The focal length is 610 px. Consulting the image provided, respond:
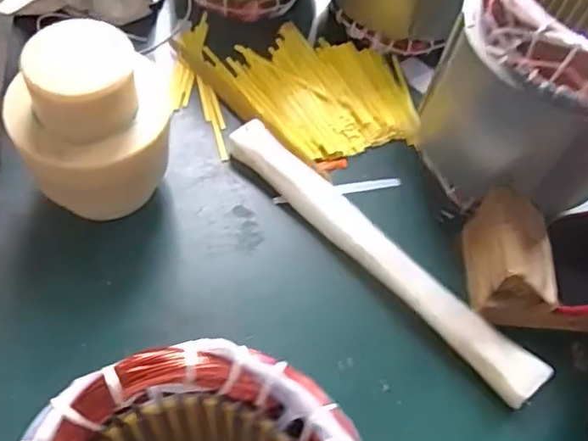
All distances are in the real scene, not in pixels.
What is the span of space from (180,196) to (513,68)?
25.6 centimetres

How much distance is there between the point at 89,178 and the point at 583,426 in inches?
14.99

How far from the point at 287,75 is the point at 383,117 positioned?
0.093 m

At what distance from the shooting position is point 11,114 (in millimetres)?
400

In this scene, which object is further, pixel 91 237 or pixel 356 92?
pixel 356 92

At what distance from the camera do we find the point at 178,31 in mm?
592

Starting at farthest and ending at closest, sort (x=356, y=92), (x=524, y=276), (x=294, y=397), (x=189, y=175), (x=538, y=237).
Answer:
(x=356, y=92), (x=189, y=175), (x=538, y=237), (x=524, y=276), (x=294, y=397)

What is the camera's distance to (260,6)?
607 millimetres

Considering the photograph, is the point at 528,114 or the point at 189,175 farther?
the point at 189,175

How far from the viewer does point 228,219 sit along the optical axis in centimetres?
48.9

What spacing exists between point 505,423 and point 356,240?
17.0 centimetres

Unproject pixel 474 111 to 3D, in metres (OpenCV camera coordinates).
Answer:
(0.132, -0.078, 0.476)

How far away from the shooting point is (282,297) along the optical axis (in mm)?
463

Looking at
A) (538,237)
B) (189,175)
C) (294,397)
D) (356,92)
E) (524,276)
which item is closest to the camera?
(294,397)

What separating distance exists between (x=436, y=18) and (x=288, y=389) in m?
0.430

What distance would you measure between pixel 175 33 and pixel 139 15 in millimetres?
37

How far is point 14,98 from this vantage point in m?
0.406

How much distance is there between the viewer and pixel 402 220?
524mm

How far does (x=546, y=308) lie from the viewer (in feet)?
1.457

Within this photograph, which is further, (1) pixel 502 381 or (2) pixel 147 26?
(2) pixel 147 26

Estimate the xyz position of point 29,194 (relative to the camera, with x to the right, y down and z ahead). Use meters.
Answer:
(-0.210, -0.020, 0.470)

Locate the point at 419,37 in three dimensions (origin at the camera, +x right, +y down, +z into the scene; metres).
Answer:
(0.112, -0.163, 0.590)

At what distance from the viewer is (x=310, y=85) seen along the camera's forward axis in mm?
558
